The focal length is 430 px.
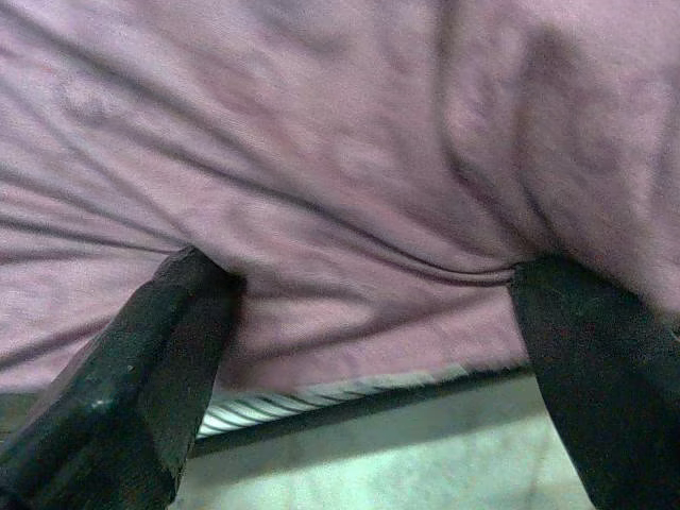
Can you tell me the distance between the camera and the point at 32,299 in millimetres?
103

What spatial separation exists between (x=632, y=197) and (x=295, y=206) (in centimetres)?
6.1

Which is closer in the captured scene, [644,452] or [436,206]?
[644,452]

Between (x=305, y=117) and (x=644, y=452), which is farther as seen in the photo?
(x=305, y=117)

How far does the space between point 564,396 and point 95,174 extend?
10.5 cm

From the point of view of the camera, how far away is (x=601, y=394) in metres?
0.068

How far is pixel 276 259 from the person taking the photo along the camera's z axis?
0.088m

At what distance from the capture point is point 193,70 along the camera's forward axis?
86mm

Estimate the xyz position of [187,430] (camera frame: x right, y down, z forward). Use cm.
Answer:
(-2.6, 3.1, 7.3)

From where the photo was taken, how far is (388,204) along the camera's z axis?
85 millimetres

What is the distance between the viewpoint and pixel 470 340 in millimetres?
100

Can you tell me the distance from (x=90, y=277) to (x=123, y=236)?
1.5 cm

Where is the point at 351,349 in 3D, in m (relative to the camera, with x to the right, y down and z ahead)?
(0.003, 0.022, 0.099)

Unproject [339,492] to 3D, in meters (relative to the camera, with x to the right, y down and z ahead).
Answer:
(0.000, 0.267, 0.476)

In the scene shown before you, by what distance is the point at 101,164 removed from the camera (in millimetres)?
93

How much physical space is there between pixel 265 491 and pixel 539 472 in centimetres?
30.0

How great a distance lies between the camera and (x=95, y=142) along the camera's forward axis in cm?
9.3

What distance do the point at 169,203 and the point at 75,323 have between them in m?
0.039

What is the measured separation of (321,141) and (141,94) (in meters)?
0.038

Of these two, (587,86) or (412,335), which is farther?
(412,335)

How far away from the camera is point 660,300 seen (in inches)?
2.95
